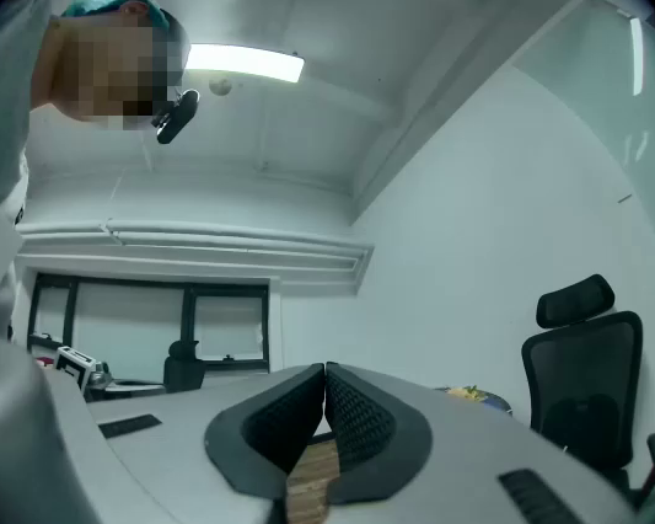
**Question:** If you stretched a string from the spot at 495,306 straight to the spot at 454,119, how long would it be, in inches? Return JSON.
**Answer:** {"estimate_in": 53.8}

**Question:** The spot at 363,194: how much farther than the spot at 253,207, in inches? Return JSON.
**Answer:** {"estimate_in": 15.4}

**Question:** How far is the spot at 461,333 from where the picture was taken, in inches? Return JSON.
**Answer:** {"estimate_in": 39.6}

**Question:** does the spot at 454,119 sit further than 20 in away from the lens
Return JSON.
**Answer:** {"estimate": true}

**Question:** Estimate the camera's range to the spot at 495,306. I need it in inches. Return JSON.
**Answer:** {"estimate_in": 32.5}

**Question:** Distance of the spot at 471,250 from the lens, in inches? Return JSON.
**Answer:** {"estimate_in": 39.6}

